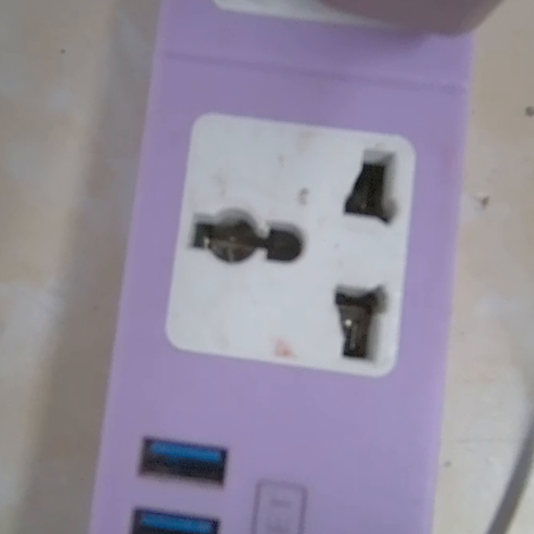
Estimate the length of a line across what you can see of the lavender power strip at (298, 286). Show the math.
Actual size ≈ 4.4 cm
Endpoints: (125, 267), (450, 304)
Size in the image = √((450 − 125)² + (304 − 267)²) = 327 px
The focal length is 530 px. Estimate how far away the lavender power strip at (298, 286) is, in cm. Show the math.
Depth = focal length × actual size ÷ size in the image = 530 × 4.4 ÷ 327 = 7.1 cm
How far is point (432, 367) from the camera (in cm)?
7.0
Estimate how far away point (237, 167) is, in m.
0.073
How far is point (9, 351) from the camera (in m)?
0.099
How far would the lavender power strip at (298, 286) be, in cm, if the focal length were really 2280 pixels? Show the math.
Depth = focal length × actual size ÷ size in the image = 2280 × 4.4 ÷ 327 = 30.7 cm
